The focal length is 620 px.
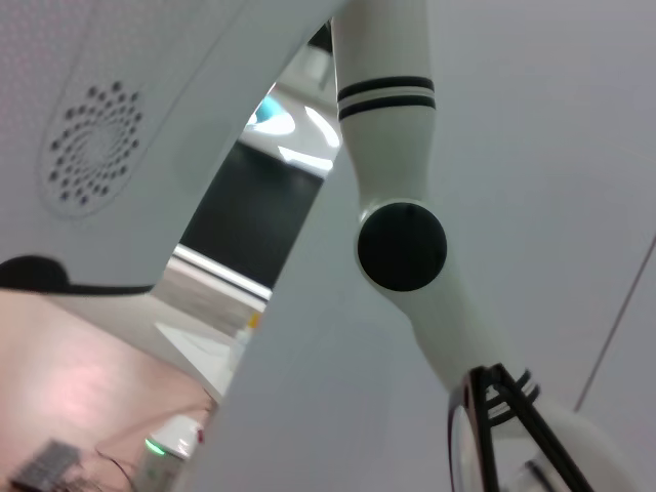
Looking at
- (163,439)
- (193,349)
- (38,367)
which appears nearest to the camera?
(193,349)

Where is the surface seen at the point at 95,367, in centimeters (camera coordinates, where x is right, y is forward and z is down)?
(-97.4, 254.9, 48.8)

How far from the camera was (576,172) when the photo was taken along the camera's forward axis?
71.9 centimetres

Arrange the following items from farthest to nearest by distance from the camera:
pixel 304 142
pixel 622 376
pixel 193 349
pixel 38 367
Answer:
pixel 304 142
pixel 38 367
pixel 193 349
pixel 622 376

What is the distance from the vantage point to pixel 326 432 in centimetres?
73.8

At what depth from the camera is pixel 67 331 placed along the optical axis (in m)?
2.749

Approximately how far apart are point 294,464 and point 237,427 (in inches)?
3.26

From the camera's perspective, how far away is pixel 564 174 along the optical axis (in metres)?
0.721

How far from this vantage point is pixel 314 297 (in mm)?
758

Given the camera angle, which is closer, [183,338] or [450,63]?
[450,63]

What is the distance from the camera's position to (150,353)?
9.673ft

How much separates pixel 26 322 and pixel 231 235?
1387 mm

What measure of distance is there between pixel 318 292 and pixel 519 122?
0.314 meters

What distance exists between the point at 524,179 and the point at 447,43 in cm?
19.5

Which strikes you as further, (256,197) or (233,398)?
(256,197)

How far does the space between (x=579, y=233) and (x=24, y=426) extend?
74.18 inches

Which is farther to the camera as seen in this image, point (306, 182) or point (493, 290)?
point (306, 182)

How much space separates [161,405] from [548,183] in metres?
2.138

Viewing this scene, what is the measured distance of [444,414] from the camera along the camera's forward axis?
2.340ft

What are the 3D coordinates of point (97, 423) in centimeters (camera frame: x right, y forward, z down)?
(-81.4, 215.0, 60.5)

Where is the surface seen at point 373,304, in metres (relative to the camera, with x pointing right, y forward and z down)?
(0.046, 0.742, 0.069)

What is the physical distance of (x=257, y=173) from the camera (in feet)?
12.429

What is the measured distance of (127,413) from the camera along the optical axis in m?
2.315
